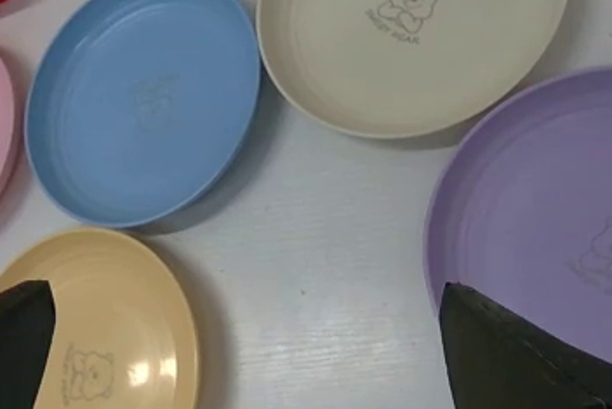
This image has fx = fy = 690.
- Which side should I shove the blue plate seen at (x=143, y=94) from, left or right, so it slides out of the frame across the closer side edge?
= right
- Which side edge of the image, left or right, would the blue plate seen at (x=143, y=94) reach first if pushed sideways along the shortest route out?
= left
